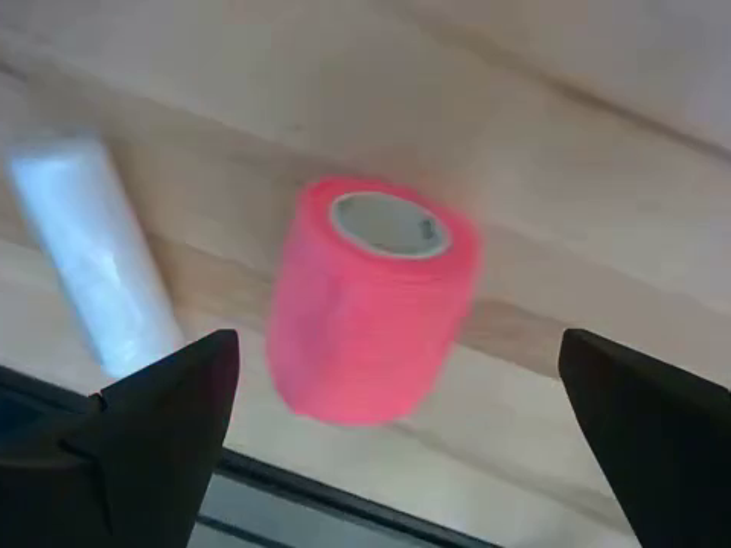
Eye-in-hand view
- the pink roll at (369, 297) sideways correction: 0.4 in to the left
- Fingers up or down in cam image for the pink roll at (369, 297): Up
